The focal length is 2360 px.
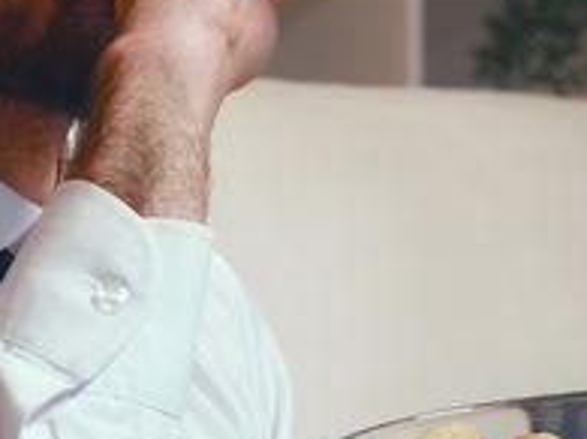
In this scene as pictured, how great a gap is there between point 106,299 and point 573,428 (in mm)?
235

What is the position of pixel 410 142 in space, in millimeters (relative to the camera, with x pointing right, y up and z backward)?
(97, 64, -1983)

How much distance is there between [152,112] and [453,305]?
81 centimetres

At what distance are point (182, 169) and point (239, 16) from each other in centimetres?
11

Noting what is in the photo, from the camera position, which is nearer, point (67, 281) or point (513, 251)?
point (67, 281)

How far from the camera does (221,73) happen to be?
3.86 ft

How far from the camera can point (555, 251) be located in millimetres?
2026

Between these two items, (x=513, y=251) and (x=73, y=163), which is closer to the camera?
(x=73, y=163)

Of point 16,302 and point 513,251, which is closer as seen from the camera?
point 16,302

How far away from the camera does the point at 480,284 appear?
1.94 m

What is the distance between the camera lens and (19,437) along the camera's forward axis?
100 centimetres

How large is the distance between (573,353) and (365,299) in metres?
0.22

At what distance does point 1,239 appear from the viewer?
1.32m

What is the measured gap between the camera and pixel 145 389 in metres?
1.06

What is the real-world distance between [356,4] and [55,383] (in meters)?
1.78

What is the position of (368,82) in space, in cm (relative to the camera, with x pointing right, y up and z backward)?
(9, 16, -273)

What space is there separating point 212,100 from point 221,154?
0.66m

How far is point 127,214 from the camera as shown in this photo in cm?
107

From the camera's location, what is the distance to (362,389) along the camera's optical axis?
1.81 meters

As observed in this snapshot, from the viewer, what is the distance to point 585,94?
2.98 metres

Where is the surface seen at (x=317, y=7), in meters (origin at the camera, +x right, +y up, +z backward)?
(0.03, 0.25, -2.83)
